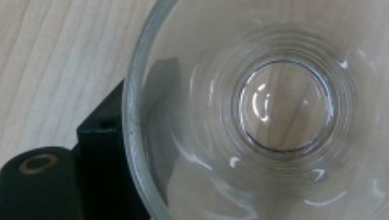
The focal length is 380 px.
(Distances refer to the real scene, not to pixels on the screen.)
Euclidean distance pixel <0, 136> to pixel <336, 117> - 5.9 in
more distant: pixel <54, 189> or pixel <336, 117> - pixel <336, 117>
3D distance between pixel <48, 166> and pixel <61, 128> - 4.6 in
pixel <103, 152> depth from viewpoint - 3.0 in
